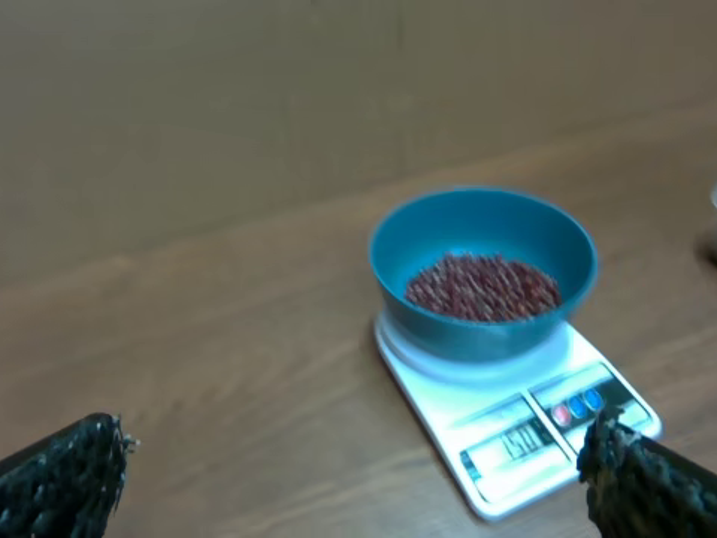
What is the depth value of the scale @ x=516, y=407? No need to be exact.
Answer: ~36 cm
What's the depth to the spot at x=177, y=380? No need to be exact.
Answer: ~43 cm
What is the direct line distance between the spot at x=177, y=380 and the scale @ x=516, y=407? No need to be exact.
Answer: ~29 cm
